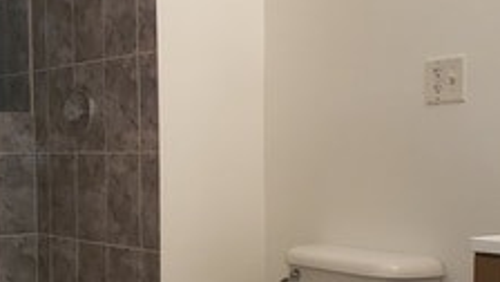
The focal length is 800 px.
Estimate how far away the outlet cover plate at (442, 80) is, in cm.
200.8
